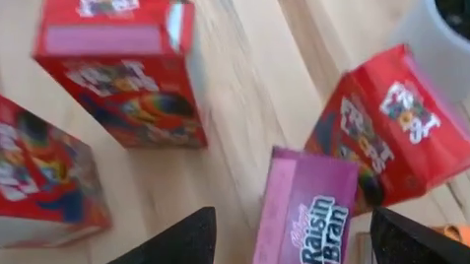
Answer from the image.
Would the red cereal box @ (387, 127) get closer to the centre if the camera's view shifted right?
yes

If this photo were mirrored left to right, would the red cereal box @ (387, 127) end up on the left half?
yes

